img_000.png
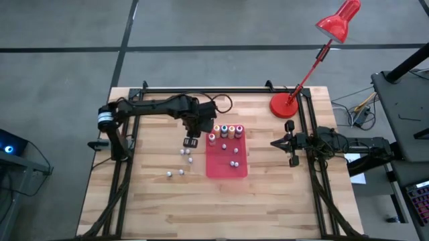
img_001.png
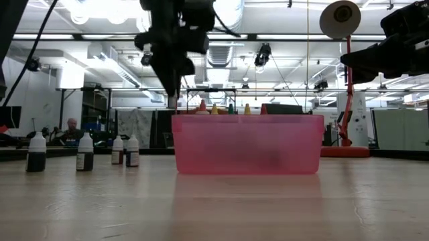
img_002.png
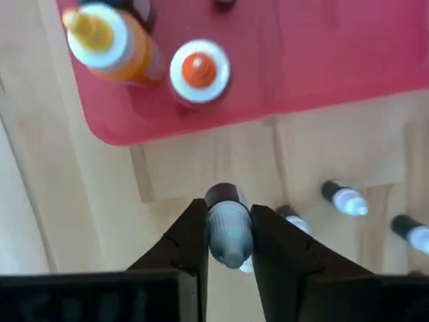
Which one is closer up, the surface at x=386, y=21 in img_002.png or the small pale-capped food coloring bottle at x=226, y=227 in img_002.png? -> The small pale-capped food coloring bottle at x=226, y=227 in img_002.png
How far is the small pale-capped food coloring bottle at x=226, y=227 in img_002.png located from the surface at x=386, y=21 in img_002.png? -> 22.3 centimetres
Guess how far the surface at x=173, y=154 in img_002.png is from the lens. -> 23.4 centimetres
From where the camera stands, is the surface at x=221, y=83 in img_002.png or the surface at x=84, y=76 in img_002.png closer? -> The surface at x=221, y=83 in img_002.png
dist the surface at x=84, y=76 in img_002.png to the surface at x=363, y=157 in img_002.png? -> 23.0 centimetres
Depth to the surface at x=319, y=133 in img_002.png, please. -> 23.3 centimetres
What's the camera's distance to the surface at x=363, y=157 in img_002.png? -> 23.7 centimetres
